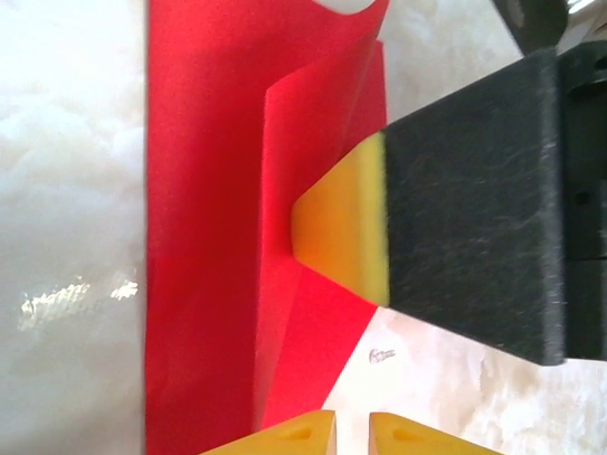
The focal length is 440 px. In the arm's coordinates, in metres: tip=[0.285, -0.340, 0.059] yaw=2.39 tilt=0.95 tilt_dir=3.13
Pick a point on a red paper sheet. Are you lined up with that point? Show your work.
Red paper sheet: at (266, 88)
Spot straight below the gripper: (244, 406)
Offset right in the picture ≈ 0.004 m
Offset up in the picture ≈ 0.097 m
Picture right, in the arm's axes = (cos(yaw), sin(yaw)) = (cos(2.39), sin(2.39)) = (-0.731, 0.683)
Picture up, in the arm's axes = (-sin(yaw), cos(yaw)) = (-0.683, -0.731)
Move = offset right × picture right + offset up × picture up = 0.004 × (-0.731, 0.683) + 0.097 × (-0.683, -0.731) = (-0.069, -0.068) m
Target = tip + move = (0.285, -0.340) + (-0.069, -0.068) = (0.216, -0.408) m
Length of the move = √((-0.069)² + (-0.068)²) = 0.097 m
Lined up (within 0.02 m)? 0.097 ≥ 0.02, so no
